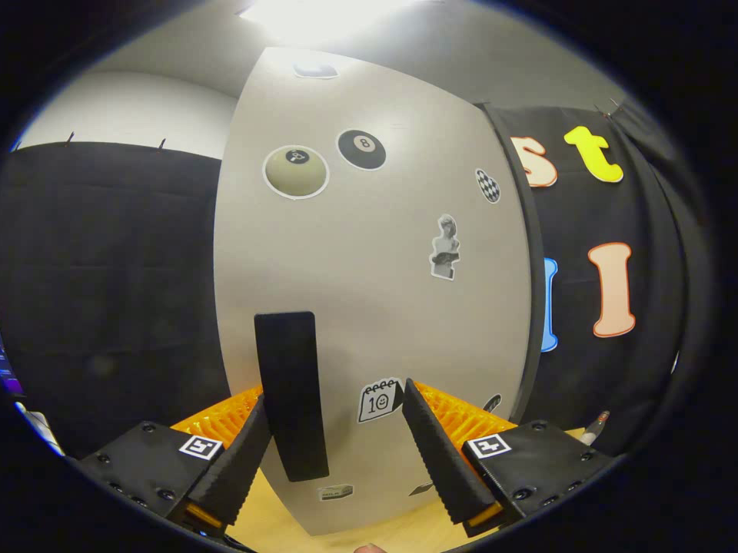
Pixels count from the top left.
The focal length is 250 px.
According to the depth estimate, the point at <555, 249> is 56.4 cm from the camera.
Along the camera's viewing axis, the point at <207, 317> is 86.6 cm out.
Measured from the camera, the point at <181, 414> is 64.4 cm away.
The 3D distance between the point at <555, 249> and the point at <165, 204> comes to 138.4 cm.
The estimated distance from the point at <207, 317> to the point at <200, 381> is 31.3 cm.
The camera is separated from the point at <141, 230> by 64.7 cm.
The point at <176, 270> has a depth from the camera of 78.1 cm.
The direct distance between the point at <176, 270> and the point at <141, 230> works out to 24.8 cm.
